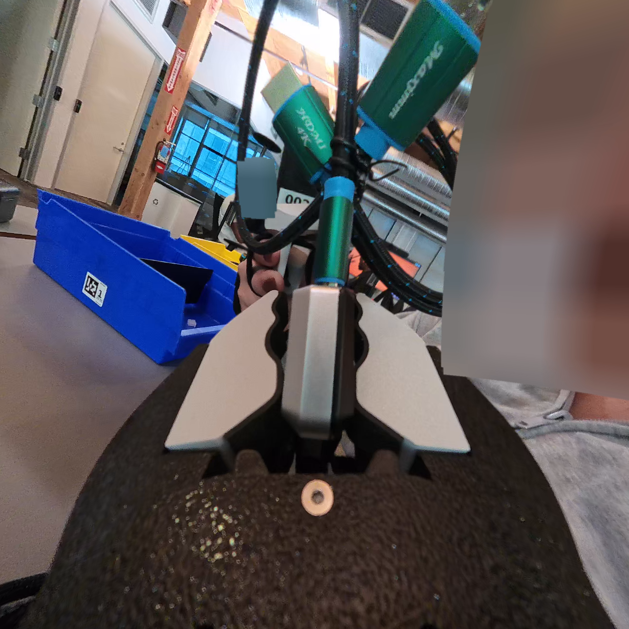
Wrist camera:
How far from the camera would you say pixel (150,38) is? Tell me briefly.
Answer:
It's roughly 3.76 m from the lens.
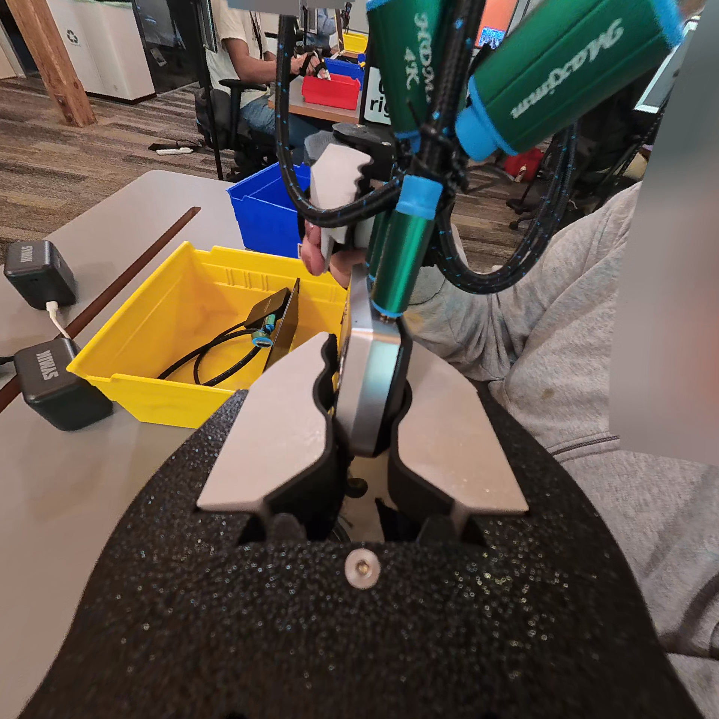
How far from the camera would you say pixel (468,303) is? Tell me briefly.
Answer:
It's roughly 0.37 m from the lens.
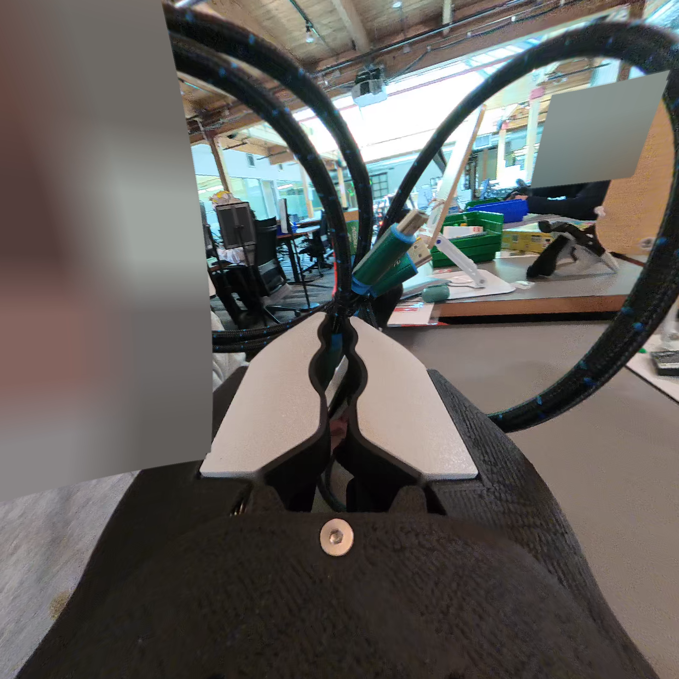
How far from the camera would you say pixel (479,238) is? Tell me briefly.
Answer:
It's roughly 0.84 m from the lens.
